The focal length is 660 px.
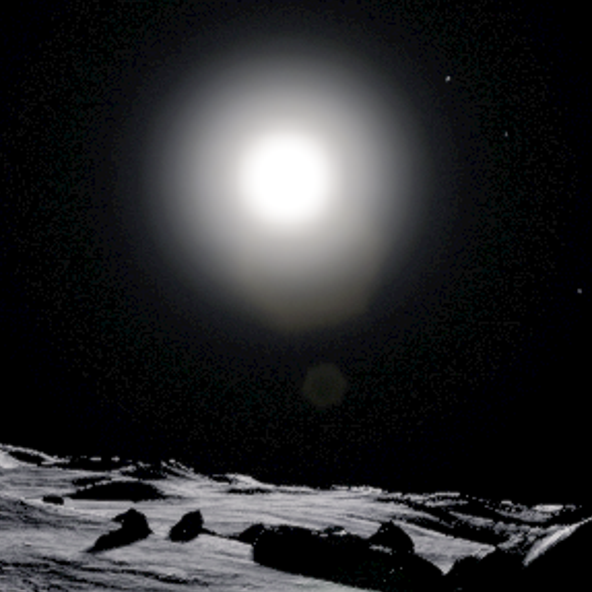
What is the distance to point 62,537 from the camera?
29601 millimetres

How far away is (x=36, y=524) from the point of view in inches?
1300

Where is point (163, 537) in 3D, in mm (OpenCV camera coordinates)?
(-6925, 12981, 32983)

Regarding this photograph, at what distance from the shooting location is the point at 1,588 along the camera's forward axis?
18473mm

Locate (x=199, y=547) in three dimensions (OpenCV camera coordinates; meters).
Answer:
(-4.76, 12.62, 30.63)

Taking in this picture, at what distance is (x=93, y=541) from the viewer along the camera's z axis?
29.1 m

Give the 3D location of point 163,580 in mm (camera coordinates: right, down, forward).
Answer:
(-4602, 10076, 21525)

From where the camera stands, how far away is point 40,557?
24200 millimetres

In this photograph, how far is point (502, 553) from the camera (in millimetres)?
29963

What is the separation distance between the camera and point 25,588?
61.3ft

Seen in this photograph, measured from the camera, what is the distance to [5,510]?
124ft

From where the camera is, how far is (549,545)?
27.7m
